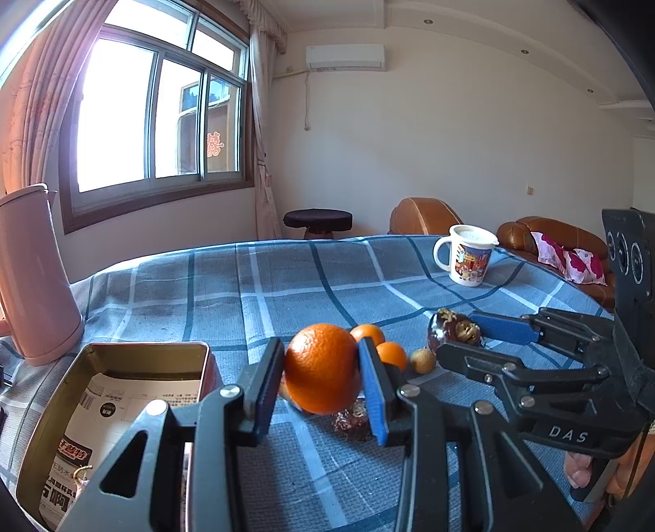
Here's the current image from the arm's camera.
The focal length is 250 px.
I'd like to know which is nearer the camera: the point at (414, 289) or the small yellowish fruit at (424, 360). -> The small yellowish fruit at (424, 360).
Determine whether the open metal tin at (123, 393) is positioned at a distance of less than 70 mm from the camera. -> No.
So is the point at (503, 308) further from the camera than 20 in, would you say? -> No.
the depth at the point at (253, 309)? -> ~31.9 cm.
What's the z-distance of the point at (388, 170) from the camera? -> ~222.5 cm.
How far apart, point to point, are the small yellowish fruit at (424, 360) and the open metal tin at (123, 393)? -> ~29.7 cm.
